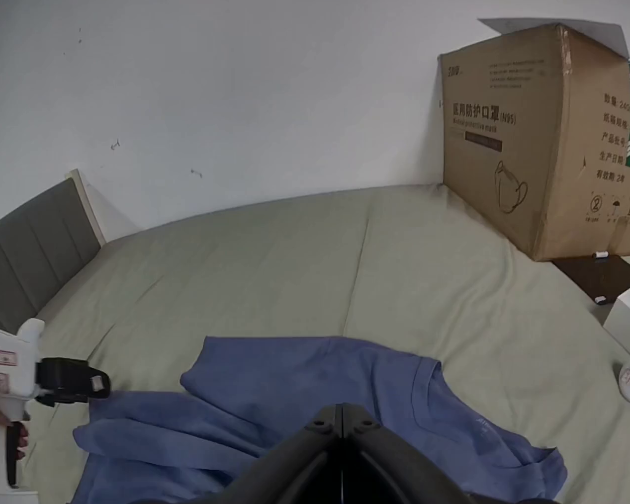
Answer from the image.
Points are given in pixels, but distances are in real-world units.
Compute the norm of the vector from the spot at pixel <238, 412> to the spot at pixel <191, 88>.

103 centimetres or so.

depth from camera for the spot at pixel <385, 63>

Estimated at 82 centimetres.

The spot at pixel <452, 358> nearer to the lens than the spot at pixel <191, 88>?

Yes.

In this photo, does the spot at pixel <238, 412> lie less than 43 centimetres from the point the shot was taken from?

Yes.

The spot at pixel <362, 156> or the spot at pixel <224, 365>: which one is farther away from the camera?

The spot at pixel <362, 156> is farther.

